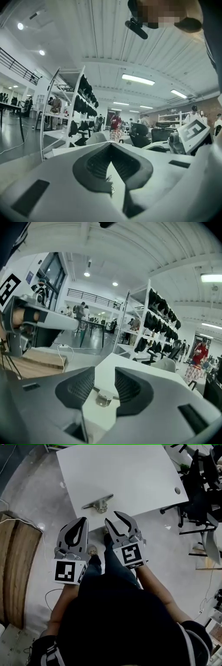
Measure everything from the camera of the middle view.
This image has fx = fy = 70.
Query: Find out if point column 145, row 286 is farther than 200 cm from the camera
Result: No
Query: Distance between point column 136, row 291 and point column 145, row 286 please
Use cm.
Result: About 24.6 cm.
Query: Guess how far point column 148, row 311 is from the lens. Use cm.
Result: Depth: 95.2 cm.
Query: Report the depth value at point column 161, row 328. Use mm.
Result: Its depth is about 1181 mm.
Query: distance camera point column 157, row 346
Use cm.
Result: That's 120.5 cm.
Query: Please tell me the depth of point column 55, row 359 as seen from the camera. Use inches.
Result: Roughly 39.3 in.
